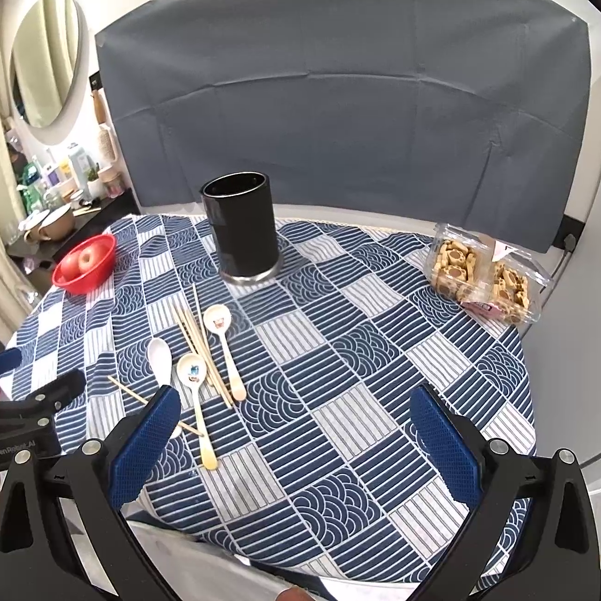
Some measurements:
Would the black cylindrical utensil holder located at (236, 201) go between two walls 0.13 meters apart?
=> yes
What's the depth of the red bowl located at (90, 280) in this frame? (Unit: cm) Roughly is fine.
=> roughly 48 centimeters
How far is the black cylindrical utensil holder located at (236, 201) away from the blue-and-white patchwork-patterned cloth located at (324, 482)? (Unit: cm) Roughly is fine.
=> roughly 37 centimeters
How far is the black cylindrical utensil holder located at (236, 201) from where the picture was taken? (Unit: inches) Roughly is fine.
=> roughly 15 inches
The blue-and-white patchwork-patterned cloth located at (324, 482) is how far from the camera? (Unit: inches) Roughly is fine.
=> roughly 10 inches
